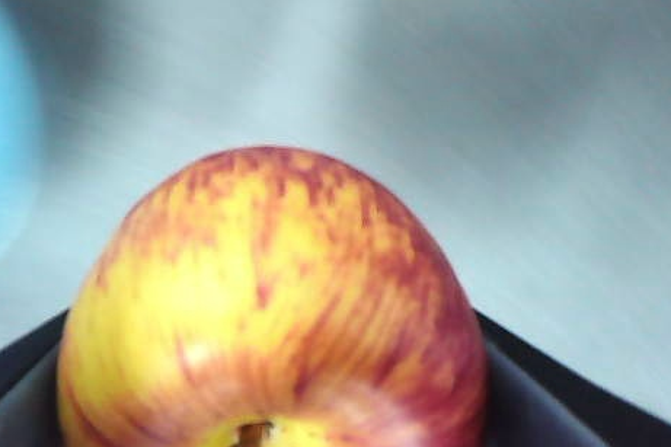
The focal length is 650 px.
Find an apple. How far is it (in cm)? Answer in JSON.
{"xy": [272, 332], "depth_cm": 8.4}
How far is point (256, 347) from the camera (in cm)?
8.4
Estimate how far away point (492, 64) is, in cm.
20.9
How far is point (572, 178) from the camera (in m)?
0.213
